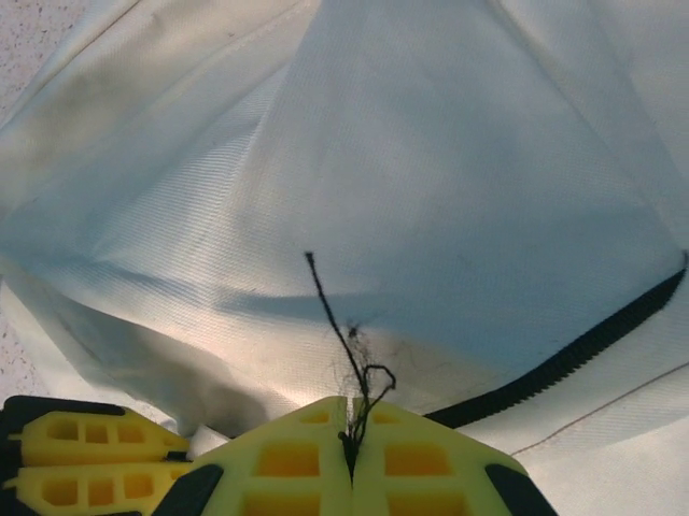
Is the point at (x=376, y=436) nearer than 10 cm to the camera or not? yes
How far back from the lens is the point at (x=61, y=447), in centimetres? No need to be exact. About 14 cm.
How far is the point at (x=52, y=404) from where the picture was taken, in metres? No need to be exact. That's 0.15 m.
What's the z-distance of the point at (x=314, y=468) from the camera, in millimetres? I'd estimate 71 mm.
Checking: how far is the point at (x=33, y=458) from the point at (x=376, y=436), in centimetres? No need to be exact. About 13 cm, straight-line.
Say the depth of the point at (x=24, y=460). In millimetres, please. Roughly 133 mm from the viewpoint.
